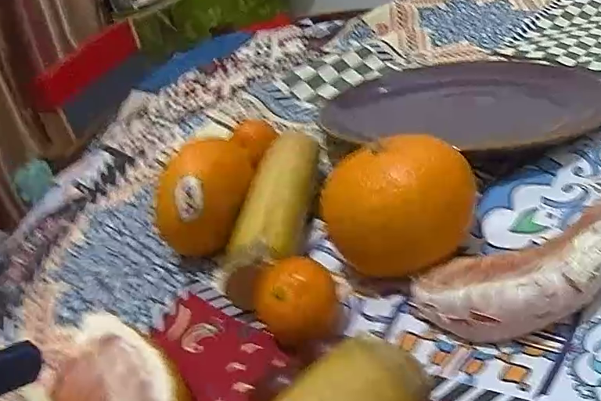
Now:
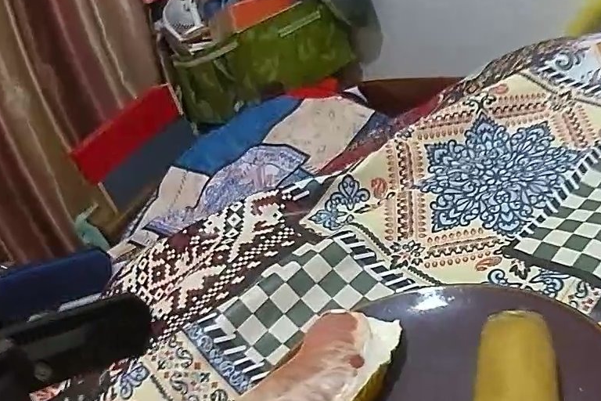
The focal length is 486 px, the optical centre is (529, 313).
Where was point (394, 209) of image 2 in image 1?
[402, 35]
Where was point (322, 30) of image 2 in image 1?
out of view
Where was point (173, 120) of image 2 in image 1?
[131, 53]
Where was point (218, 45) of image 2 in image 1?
out of view
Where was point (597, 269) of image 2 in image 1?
[559, 59]
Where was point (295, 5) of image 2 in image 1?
out of view
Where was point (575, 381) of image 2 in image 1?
[560, 83]
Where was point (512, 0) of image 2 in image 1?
out of view
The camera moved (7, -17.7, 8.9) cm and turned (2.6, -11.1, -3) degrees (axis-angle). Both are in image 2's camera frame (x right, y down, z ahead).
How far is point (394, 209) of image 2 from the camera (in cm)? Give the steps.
In image 1: (402, 35)
Lens distortion: too large to triangulate
Depth ≈ 33.3 cm
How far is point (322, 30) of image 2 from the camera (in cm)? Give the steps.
In image 1: out of view, so can't triangulate
Depth ≈ 130.3 cm
